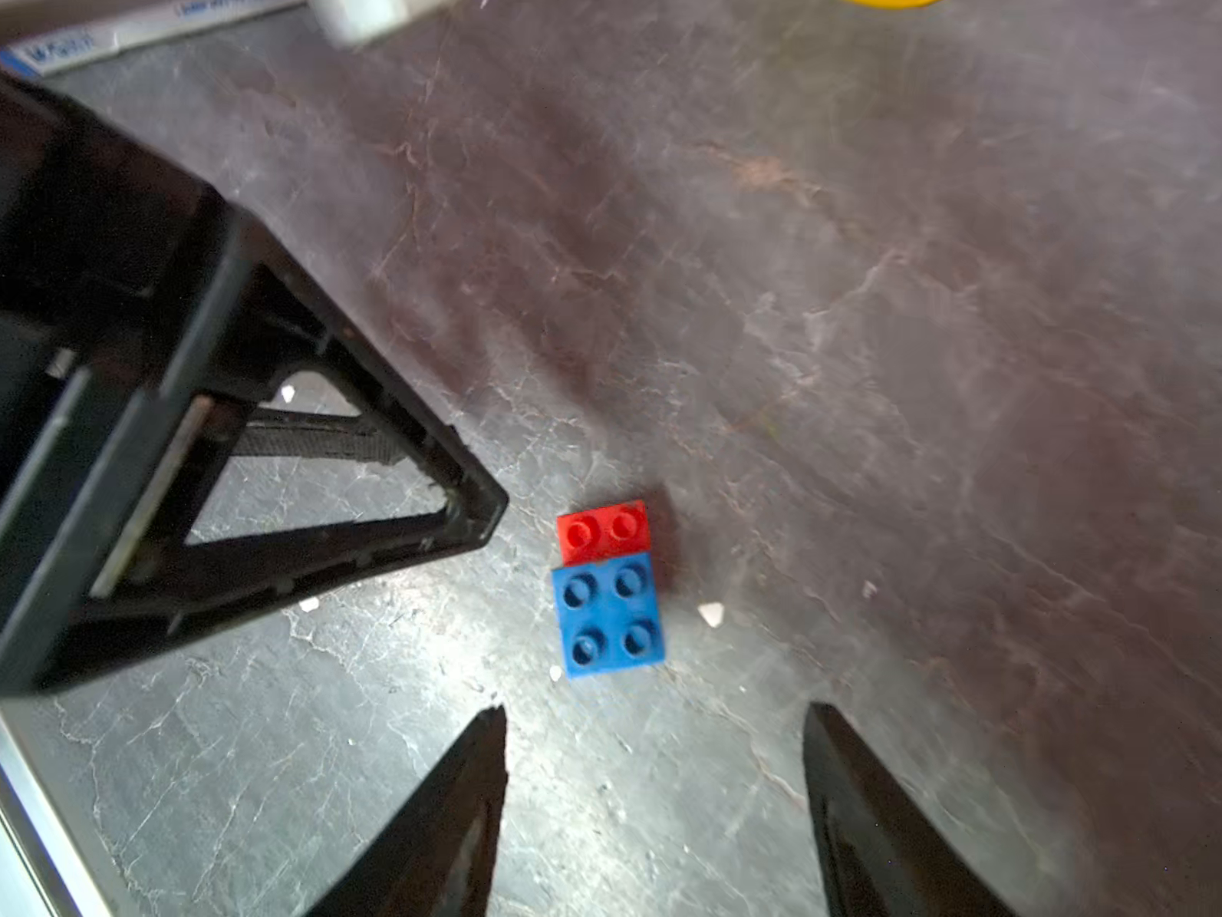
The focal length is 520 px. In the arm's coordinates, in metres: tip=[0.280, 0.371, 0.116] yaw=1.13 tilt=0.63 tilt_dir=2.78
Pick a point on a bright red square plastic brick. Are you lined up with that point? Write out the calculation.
Bright red square plastic brick: pixel (598, 535)
Where the gripper would land, going straight down: (662, 662)
Error right in the picture ≈ -0.023 m
Error up in the picture ≈ 0.035 m
Picture right, in the arm's axes = (cos(yaw), sin(yaw)) = (cos(1.13), sin(1.13)) = (0.427, 0.904)
Picture up, in the arm's axes = (-sin(yaw), cos(yaw)) = (-0.904, 0.427)
Move = error right * picture right + error up * picture up = -0.023 * (0.427, 0.904) + 0.035 * (-0.904, 0.427) = (-0.041, -0.006) m
Target = tip + move = (0.280, 0.371) + (-0.041, -0.006) = (0.239, 0.365) m
Distance to move = sqrt((-0.041)^2 + (-0.006)^2) = 0.041 m
Lined up (within 0.02 m)? 0.041 >= 0.02, so no
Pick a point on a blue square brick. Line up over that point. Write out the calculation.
Blue square brick: pixel (604, 592)
Where the gripper would land, going straight down: (662, 662)
Error right in the picture ≈ -0.018 m
Error up in the picture ≈ 0.019 m
Picture right, in the arm's axes = (cos(yaw), sin(yaw)) = (cos(1.13), sin(1.13)) = (0.427, 0.904)
Picture up, in the arm's axes = (-sin(yaw), cos(yaw)) = (-0.904, 0.427)
Move = error right * picture right + error up * picture up = -0.018 * (0.427, 0.904) + 0.019 * (-0.904, 0.427) = (-0.025, -0.008) m
Target = tip + move = (0.280, 0.371) + (-0.025, -0.008) = (0.255, 0.363) m
Distance to move = sqrt((-0.025)^2 + (-0.008)^2) = 0.026 m
Already lined up (within 0.02 m)? 0.026 >= 0.02, so no
